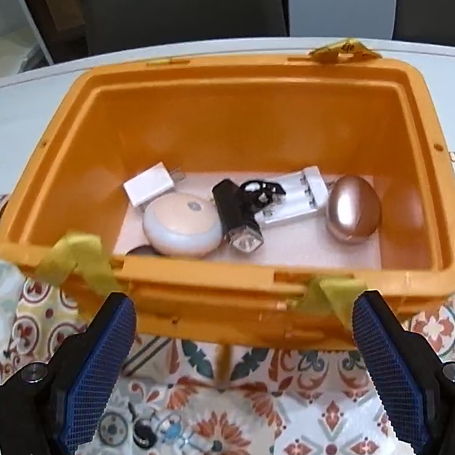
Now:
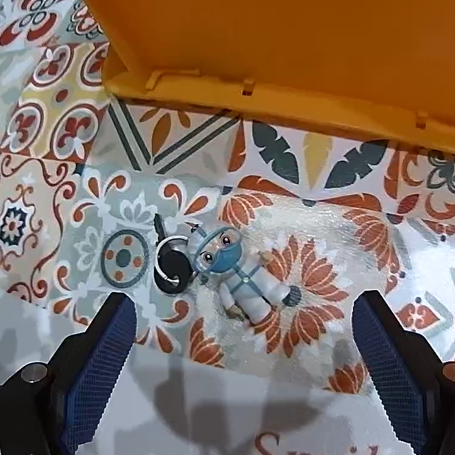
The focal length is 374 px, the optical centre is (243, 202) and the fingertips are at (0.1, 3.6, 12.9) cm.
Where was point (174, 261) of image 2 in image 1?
[144, 430]
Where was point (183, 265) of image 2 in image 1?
[150, 433]
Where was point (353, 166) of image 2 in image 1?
[247, 364]
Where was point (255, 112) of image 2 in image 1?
[182, 337]
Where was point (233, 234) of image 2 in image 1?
[175, 417]
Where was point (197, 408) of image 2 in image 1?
out of view
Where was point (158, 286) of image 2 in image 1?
[136, 444]
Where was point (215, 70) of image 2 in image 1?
[152, 310]
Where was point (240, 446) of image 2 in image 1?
out of view
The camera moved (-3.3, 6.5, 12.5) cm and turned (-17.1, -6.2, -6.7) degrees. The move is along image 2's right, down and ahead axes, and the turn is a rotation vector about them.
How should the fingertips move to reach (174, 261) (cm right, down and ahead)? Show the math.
Match in image 1: (144, 430)
Lens distortion: too large to triangulate
Estimated depth: about 18.6 cm
Right of the camera = (x - centre x) * depth / focal length = (174 - 243) * 18.6 / 374 = -3.4 cm
Down from the camera = (y - centre y) * depth / focal length = (261 - 202) * 18.6 / 374 = 2.9 cm
From the fingertips = (right, down, depth) - fingertips = (-3.4, 2.9, 18.6) - (0.1, 3.6, 12.9) = (-3.5, -0.7, 5.7) cm
Between the fingers? no
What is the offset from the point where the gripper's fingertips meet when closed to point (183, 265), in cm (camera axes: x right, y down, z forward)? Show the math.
Match in image 1: (150, 433)
Lens distortion: too large to triangulate
Estimated depth: about 18.5 cm
Right of the camera = (x - centre x) * depth / focal length = (183 - 243) * 18.5 / 374 = -3.0 cm
Down from the camera = (y - centre y) * depth / focal length = (265 - 202) * 18.5 / 374 = 3.1 cm
From the fingertips = (right, down, depth) - fingertips = (-3.0, 3.1, 18.5) - (0.1, 3.6, 12.9) = (-3.1, -0.5, 5.6) cm
Between the fingers? no
